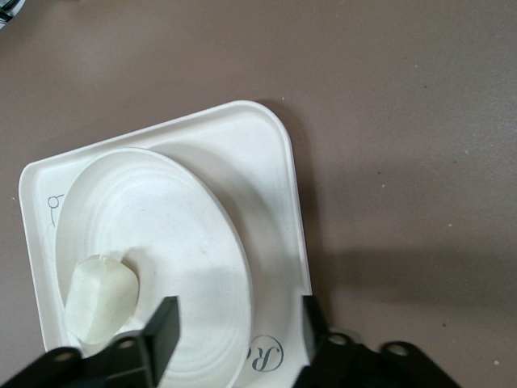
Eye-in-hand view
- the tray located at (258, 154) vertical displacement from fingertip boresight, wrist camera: Up by 8.1 centimeters
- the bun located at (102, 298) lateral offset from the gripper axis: Left by 10.7 centimeters
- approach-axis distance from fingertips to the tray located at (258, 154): 4.8 centimeters
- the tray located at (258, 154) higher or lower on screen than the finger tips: Higher
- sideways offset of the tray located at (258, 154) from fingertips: Right by 1.0 centimeters
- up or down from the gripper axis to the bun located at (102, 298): Down
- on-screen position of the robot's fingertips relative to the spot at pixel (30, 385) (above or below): Above
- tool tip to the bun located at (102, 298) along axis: 6.6 centimeters
